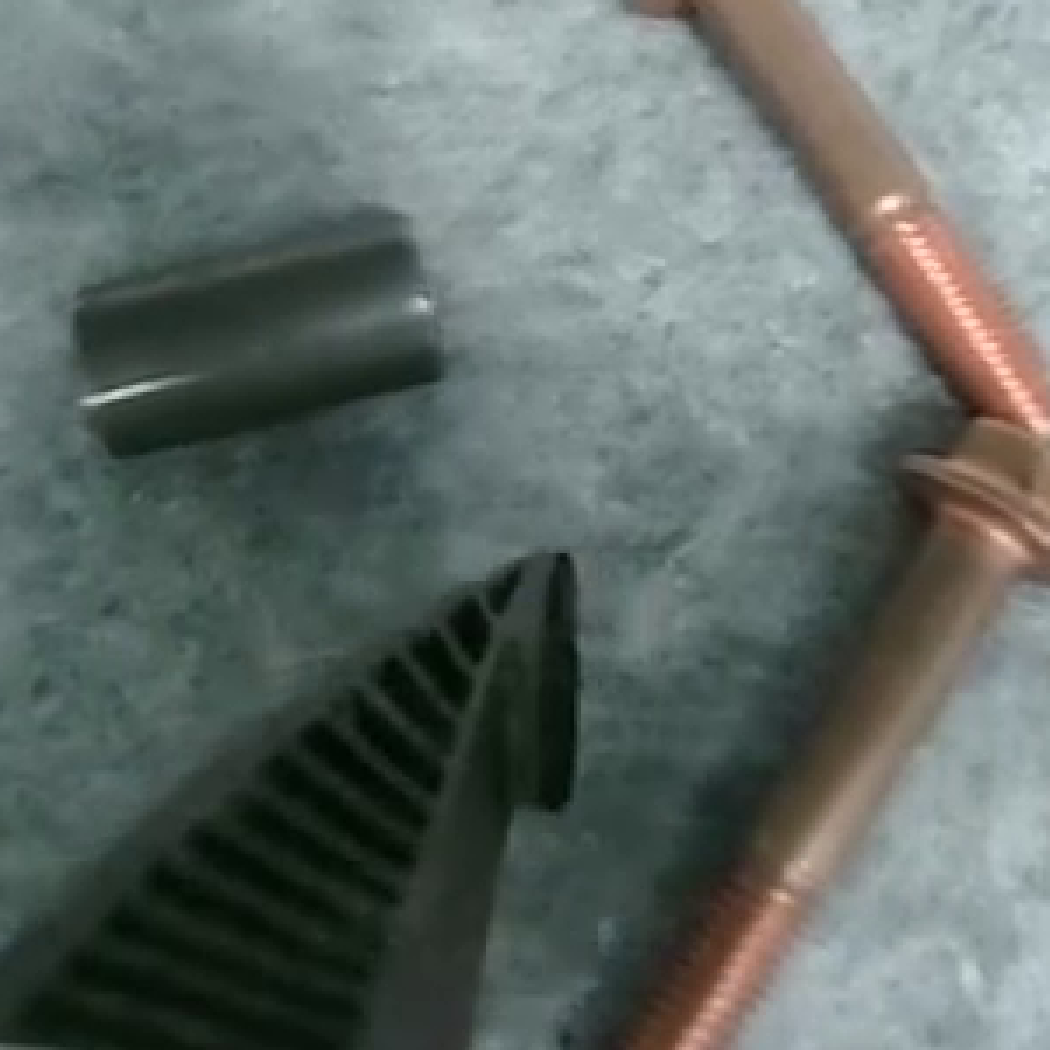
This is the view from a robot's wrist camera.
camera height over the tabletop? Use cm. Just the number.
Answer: 15
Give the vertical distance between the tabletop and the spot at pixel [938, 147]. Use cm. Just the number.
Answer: 0
